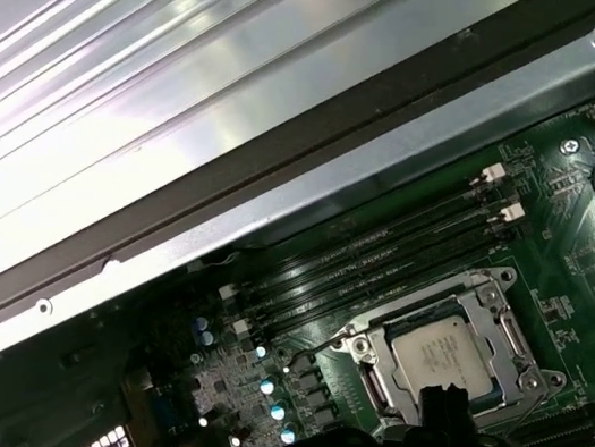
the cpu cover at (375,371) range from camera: 23.1 centimetres
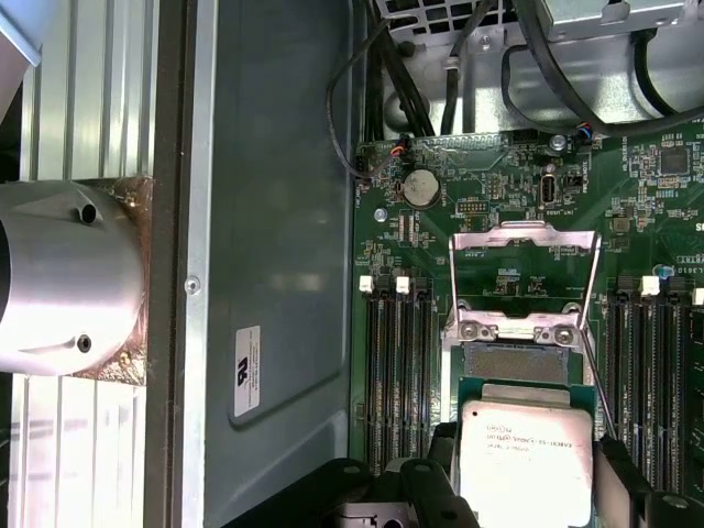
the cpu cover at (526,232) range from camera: 19.1 centimetres
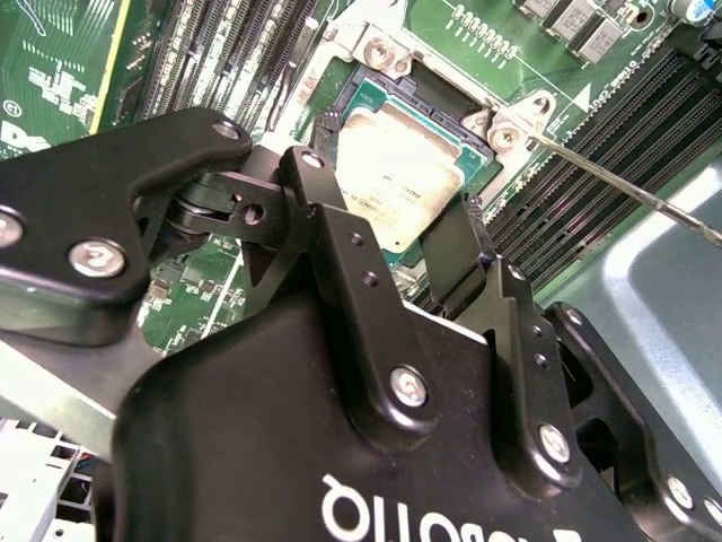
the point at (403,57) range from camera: 12.3 centimetres
